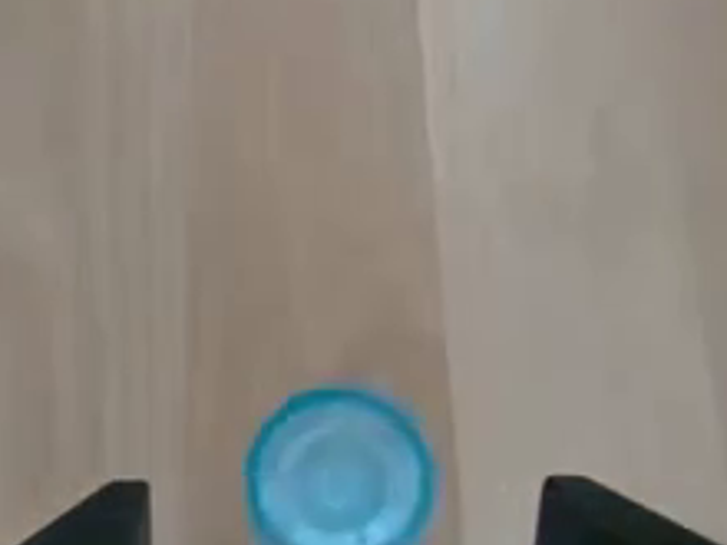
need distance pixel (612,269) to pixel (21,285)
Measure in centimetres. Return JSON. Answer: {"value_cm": 11.2}
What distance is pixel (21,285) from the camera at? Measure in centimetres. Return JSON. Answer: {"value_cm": 19.9}
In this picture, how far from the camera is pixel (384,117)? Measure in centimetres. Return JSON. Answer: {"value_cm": 22.0}
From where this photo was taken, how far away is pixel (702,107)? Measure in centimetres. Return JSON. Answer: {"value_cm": 22.4}
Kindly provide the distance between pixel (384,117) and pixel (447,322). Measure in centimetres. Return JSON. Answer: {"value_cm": 4.6}
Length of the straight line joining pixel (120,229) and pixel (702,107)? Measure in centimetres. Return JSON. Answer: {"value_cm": 11.8}
